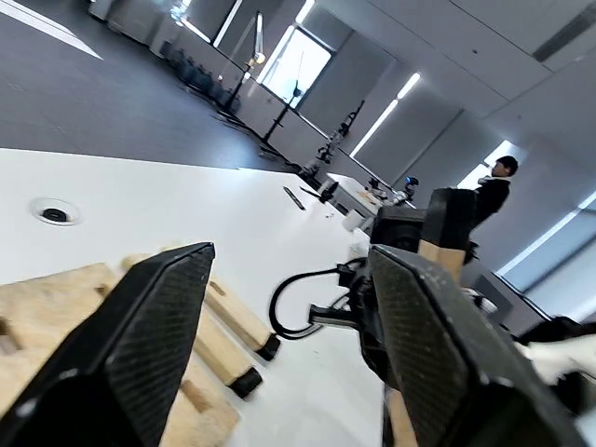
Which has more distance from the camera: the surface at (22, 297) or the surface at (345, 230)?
surface at (345, 230)
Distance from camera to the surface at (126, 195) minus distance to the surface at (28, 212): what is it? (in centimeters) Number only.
14.9
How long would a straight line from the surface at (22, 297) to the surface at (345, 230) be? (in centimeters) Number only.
119.8
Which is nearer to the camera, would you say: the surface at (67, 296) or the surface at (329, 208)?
surface at (67, 296)
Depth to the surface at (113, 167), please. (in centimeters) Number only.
53.2
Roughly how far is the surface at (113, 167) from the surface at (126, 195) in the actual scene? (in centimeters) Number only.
8.6
